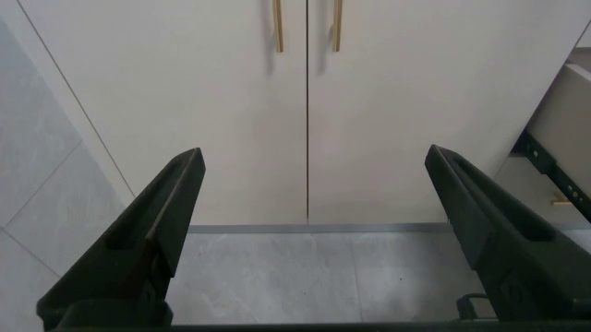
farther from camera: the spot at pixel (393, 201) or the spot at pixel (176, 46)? the spot at pixel (393, 201)
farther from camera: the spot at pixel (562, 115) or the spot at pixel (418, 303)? the spot at pixel (418, 303)
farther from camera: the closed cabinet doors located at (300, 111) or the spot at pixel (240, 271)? the spot at pixel (240, 271)
